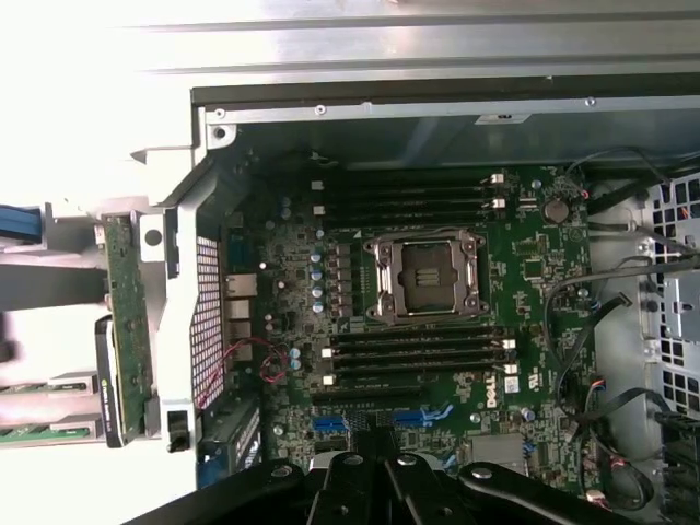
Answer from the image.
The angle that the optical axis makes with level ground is 87 deg.
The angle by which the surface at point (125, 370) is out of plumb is 3 deg.
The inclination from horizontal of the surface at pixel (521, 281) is 1 deg.
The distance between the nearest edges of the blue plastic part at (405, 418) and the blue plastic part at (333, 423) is 38 mm.
